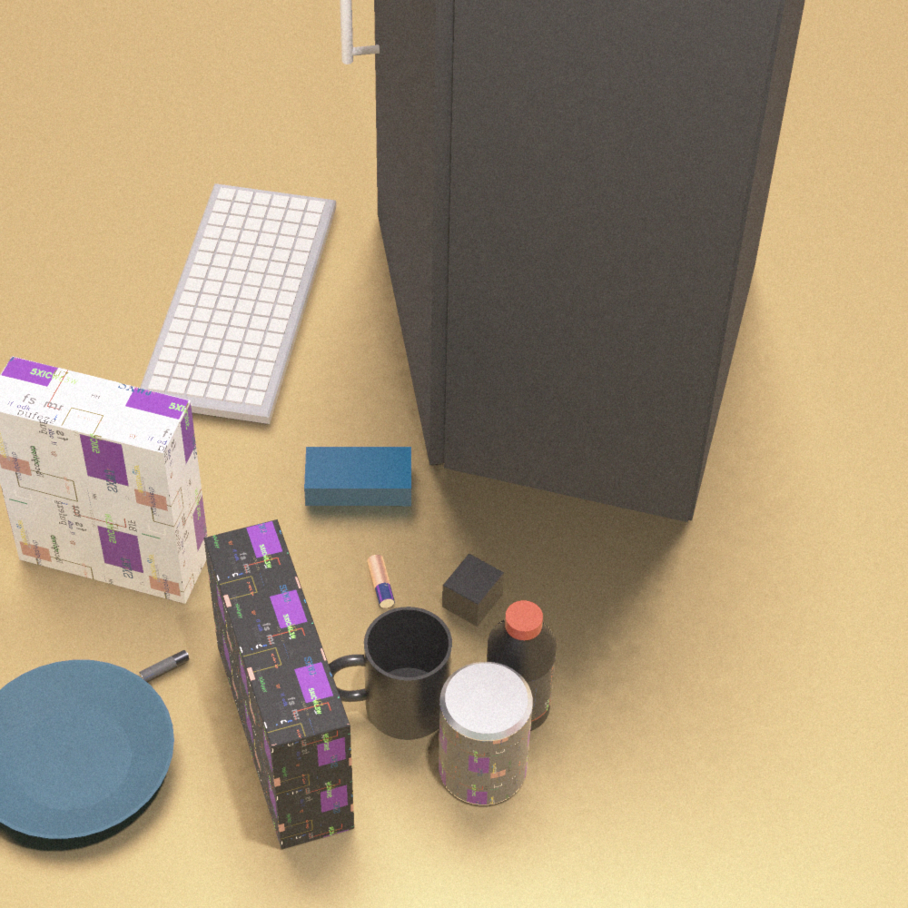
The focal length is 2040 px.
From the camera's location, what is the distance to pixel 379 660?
1.736m

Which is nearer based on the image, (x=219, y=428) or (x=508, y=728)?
(x=508, y=728)

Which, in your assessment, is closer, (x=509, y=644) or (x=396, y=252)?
(x=509, y=644)

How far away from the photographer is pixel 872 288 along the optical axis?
6.788 ft

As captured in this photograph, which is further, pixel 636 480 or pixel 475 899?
pixel 636 480

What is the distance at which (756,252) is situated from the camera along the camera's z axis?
6.708 feet

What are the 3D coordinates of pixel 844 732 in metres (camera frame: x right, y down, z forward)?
(0.333, 0.237, 1.736)

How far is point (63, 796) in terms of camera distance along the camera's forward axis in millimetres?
1679

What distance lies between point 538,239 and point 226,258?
1.655 ft

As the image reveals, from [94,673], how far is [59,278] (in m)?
0.494

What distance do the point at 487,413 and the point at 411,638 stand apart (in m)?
0.229

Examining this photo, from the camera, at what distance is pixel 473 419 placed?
1845mm

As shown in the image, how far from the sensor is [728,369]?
196.6 centimetres

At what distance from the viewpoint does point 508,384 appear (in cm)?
179.6

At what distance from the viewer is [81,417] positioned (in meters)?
1.664

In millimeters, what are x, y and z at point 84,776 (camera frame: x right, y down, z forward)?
(-307, 268, 1691)

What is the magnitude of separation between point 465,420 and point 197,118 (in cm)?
57.2
